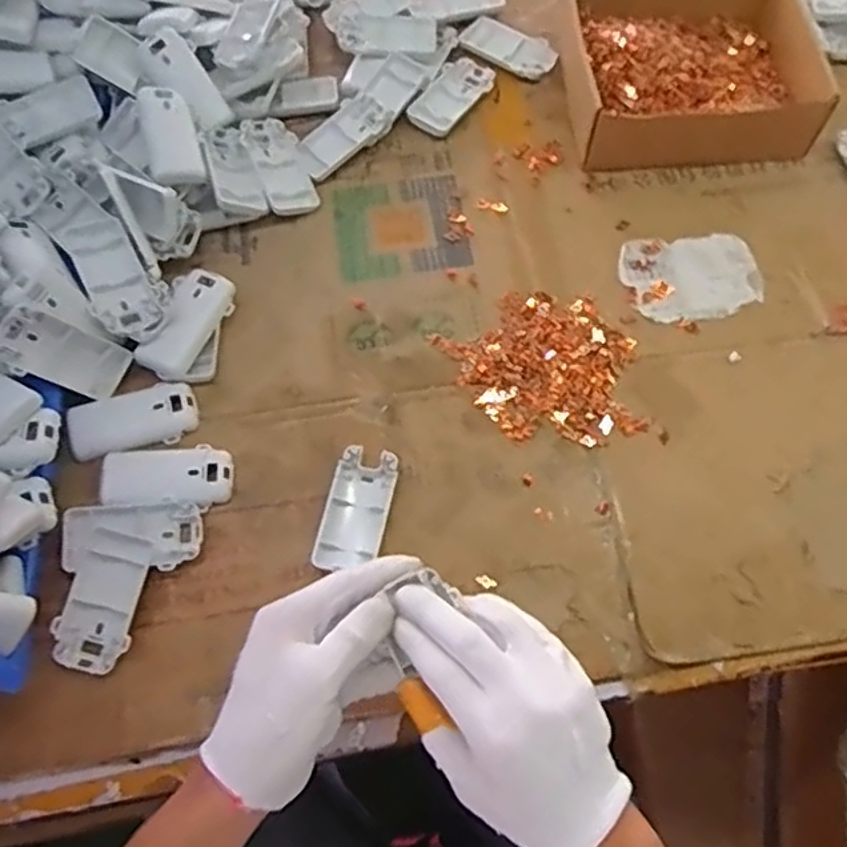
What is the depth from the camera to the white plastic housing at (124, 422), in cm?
59.2
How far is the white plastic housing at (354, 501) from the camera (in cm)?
56.3
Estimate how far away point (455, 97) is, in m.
0.719
